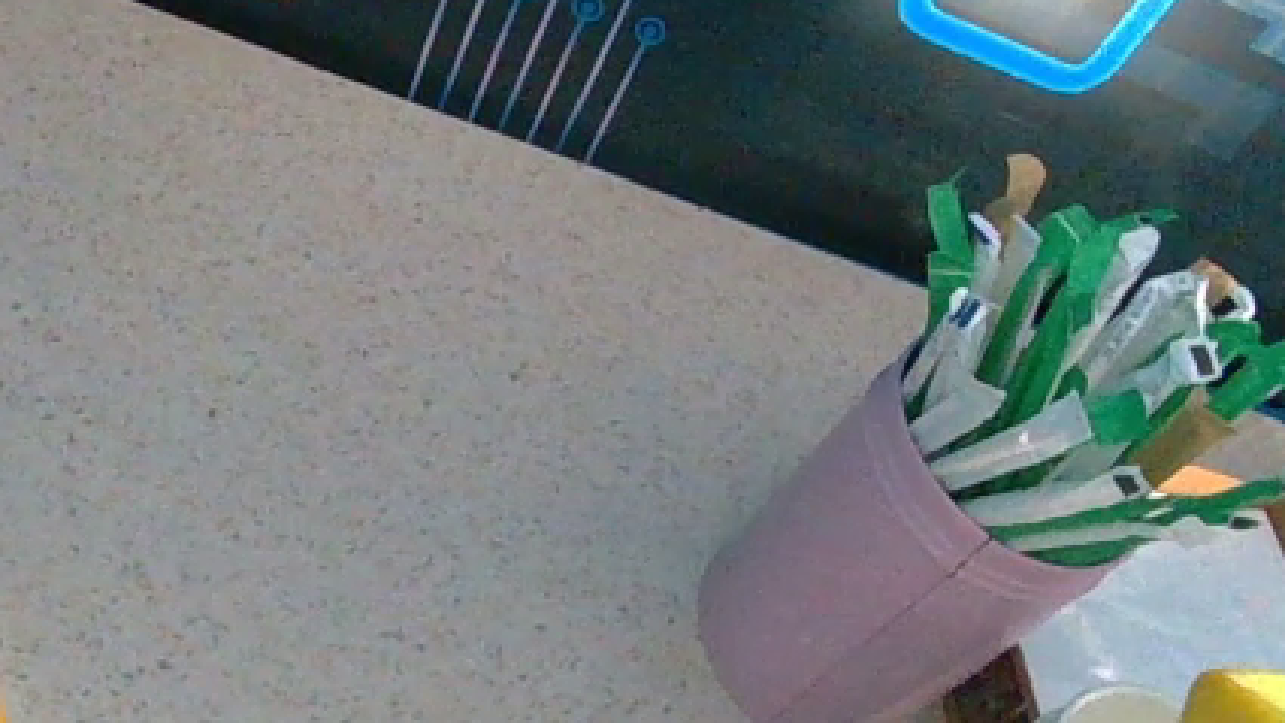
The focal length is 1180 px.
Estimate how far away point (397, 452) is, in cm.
50.7
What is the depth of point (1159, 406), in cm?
35.8
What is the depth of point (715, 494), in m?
0.557
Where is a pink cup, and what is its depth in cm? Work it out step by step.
Location: (860, 600)
Edges: (777, 494), (962, 677)
Size in the image = √((962 - 777)² + (677 - 494)²) = 260 px
True size ≈ 9.4 cm
Depth = focal length · true size / size in the image = 1180 · 9.4 / 260 = 42.7 cm
